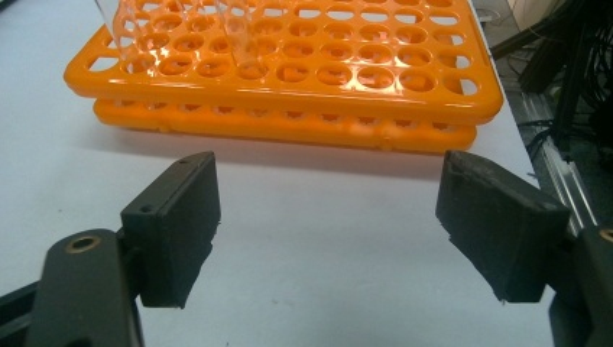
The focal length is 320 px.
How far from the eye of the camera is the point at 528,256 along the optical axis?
0.071 metres

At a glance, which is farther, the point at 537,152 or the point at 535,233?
the point at 537,152

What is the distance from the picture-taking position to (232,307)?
5.80 inches

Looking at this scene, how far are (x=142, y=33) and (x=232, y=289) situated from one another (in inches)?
6.53

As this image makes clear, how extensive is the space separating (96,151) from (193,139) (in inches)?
2.49

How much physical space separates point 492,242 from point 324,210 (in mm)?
105

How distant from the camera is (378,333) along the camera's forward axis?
0.458 feet

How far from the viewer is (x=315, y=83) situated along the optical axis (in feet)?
0.548

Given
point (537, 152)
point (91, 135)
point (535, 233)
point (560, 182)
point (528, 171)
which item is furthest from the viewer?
point (537, 152)

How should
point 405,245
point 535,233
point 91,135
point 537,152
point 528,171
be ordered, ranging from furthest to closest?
1. point 537,152
2. point 91,135
3. point 528,171
4. point 405,245
5. point 535,233

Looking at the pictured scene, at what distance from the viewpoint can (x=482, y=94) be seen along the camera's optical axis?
161 mm

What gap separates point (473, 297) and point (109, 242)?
0.500 ft

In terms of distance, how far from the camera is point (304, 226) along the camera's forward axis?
6.74 inches

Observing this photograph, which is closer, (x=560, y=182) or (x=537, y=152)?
(x=560, y=182)

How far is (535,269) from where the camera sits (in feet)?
0.237

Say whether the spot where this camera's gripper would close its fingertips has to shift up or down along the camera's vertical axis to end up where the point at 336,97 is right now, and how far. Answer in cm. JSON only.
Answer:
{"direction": "up", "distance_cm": 4.6}

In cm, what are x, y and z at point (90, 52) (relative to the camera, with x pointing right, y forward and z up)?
(-13.0, 18.8, 7.3)

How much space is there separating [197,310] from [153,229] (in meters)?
0.096

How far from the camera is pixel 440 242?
0.165 metres

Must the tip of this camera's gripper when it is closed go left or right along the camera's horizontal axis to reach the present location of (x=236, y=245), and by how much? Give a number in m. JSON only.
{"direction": "left", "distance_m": 0.046}

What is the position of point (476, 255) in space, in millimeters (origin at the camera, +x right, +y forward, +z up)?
(46, 84, -22)

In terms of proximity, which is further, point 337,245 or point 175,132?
point 175,132

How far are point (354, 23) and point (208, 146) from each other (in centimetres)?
12.3

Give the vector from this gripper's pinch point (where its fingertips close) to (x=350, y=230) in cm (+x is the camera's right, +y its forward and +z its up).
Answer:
(1.5, 5.7, -2.4)

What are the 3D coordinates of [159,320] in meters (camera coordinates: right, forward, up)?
(-0.068, 0.145, -0.068)

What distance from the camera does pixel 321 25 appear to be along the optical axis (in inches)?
7.87

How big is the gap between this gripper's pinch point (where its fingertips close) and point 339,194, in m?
0.071
